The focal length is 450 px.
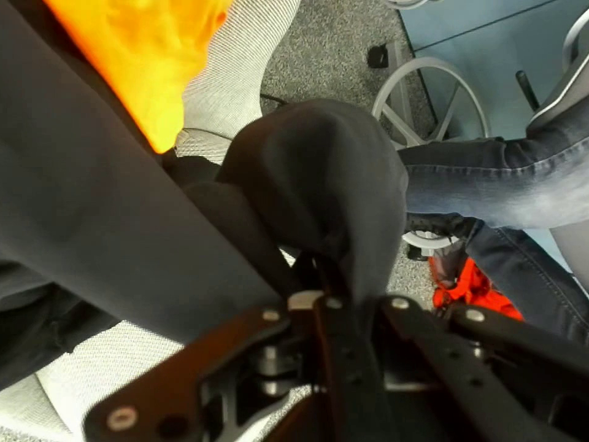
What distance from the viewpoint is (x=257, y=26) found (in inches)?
14.75

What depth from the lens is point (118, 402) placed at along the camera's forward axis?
0.283ft

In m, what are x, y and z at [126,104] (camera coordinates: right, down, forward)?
(-0.100, -0.070, 0.262)

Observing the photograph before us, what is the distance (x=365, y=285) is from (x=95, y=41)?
0.175m

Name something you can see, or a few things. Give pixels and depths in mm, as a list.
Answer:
- black cloth [68, 178]: 133 mm
- pale chair [233, 54]: 402 mm

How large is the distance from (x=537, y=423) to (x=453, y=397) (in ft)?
0.045

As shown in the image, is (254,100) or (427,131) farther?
(427,131)

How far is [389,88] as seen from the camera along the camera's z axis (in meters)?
1.133

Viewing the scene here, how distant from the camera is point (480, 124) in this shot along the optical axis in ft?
4.539

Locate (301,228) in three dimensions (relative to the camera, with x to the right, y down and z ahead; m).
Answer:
(0.002, 0.002, 0.159)

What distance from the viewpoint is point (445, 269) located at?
60.99 inches

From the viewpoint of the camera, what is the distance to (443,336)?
4.25 inches

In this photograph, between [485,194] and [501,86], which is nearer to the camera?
[485,194]

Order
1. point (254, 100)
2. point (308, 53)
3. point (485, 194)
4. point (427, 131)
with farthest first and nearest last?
point (427, 131), point (308, 53), point (485, 194), point (254, 100)

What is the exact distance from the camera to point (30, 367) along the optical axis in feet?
0.813

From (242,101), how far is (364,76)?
3.021 feet

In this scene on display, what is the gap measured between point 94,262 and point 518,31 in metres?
1.365

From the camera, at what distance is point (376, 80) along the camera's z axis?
142.0 cm
